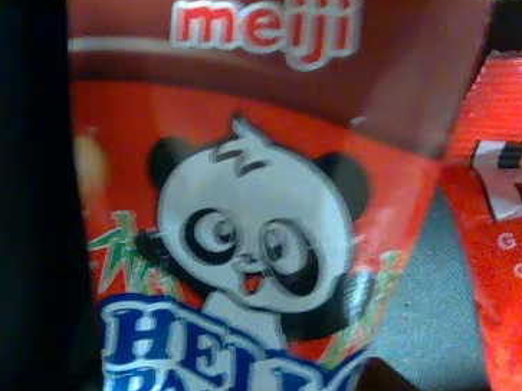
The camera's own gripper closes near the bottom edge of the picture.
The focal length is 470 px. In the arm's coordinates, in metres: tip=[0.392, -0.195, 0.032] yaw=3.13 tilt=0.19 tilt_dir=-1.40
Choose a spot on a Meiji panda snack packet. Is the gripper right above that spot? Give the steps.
Meiji panda snack packet: pixel (296, 114)
Spot straight below the gripper: (227, 381)
Offset right in the image ≈ 0.009 m
Offset up in the image ≈ 0.054 m
Image right, in the arm's axes = (cos(yaw), sin(yaw)) = (cos(3.13), sin(3.13)) = (-1.000, 0.012)
Image up, in the arm's axes = (-sin(yaw), cos(yaw)) = (-0.012, -1.000)
Move = offset right * image right + offset up * image up = 0.009 * (-1.000, 0.012) + 0.054 * (-0.012, -1.000) = (-0.010, -0.054) m
Goal = tip + move = (0.392, -0.195) + (-0.010, -0.054) = (0.382, -0.249) m
Length of the move = sqrt((-0.010)^2 + (-0.054)^2) = 0.055 m
Lined up (within 0.02 m)? 0.055 >= 0.02, so no
